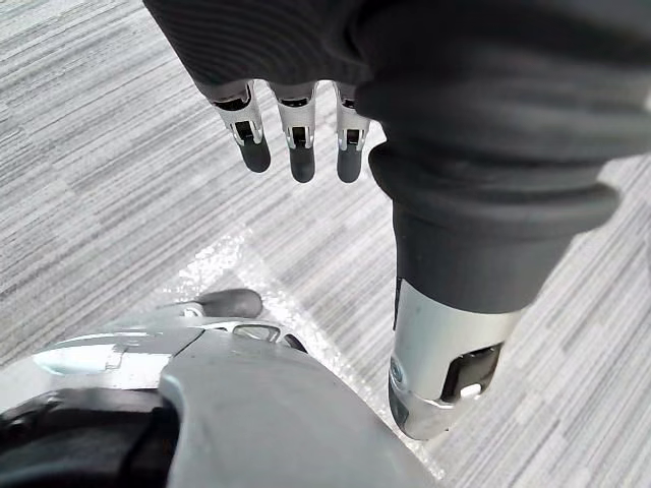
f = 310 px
Query: From the camera, how far is point <631, 240>? I need it in inches.
Result: 31.3
Query: Is point <623, 262> located more distant from the camera compared to point <195, 453>?
Result: yes
Query: Find the distance between point <30, 31> and the camera. I need it in inches.
Result: 19.6
Query: How far into the scene is point <593, 344>, counting from the camera? I need it in inches.
Result: 28.4
